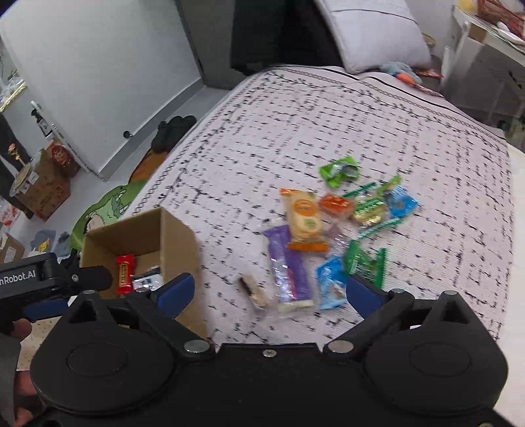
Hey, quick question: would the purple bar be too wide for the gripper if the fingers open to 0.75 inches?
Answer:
Yes.
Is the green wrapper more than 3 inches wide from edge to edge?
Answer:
No.
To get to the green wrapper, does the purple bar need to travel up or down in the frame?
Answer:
Up.
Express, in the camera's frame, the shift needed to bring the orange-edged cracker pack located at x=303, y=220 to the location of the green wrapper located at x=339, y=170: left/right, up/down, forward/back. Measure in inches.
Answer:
2.3 inches to the right, 2.7 inches up, 1.6 inches forward.
